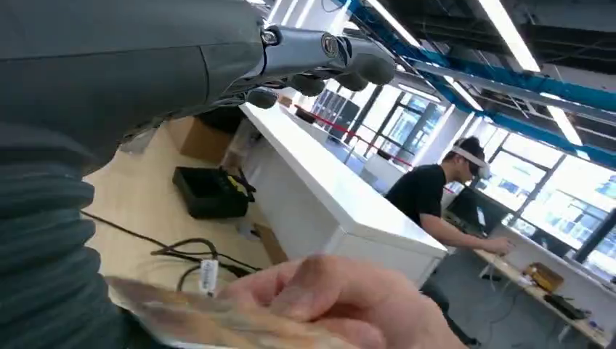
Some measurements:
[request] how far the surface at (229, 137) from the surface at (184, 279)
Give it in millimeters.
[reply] Estimated: 413 mm.
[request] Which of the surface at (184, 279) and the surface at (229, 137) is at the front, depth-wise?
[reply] Looks like the surface at (184, 279).
